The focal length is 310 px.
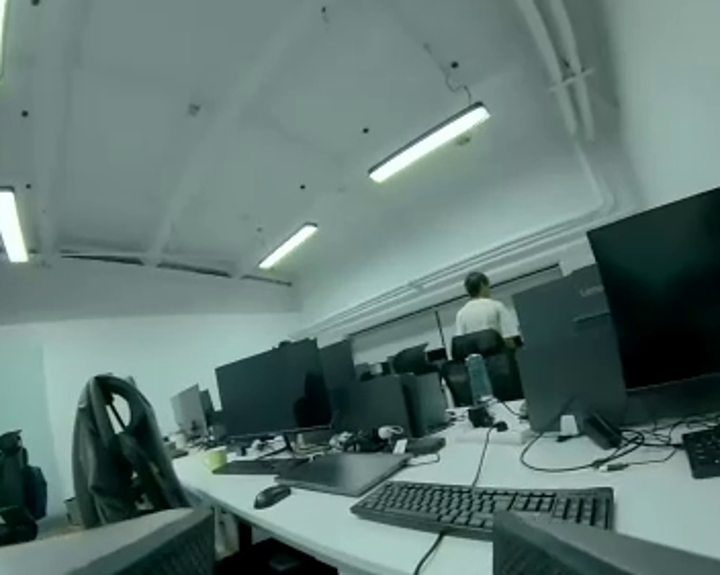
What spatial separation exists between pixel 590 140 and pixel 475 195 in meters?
1.336

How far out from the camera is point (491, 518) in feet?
1.157

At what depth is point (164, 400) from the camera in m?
3.364

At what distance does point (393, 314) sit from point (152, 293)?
3.419 metres

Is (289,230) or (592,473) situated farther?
(289,230)

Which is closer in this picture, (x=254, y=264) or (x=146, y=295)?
(x=146, y=295)

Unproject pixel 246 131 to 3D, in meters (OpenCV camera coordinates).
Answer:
(-1.043, -1.514, 2.806)

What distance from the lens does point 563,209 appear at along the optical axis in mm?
2935

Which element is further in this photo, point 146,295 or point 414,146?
point 146,295

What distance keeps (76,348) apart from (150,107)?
288.2cm

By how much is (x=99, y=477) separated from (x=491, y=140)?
401.6cm

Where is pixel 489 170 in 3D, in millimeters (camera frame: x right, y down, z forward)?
(1434, -1336, 3374)

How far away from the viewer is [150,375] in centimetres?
338.1

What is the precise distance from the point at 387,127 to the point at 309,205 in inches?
56.10

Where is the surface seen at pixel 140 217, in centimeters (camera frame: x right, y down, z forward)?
(-262.8, -95.9, 332.6)

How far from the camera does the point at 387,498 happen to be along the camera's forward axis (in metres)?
0.506

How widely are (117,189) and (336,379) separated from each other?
10.650 ft

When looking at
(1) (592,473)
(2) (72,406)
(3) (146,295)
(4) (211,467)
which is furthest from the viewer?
(3) (146,295)

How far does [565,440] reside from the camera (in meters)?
0.624

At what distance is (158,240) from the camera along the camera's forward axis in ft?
11.974

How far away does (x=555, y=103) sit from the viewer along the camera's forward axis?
2.748m

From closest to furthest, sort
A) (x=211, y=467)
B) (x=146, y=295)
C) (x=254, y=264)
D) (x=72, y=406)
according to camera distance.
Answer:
(x=211, y=467)
(x=72, y=406)
(x=146, y=295)
(x=254, y=264)

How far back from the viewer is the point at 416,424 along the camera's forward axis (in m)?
0.987
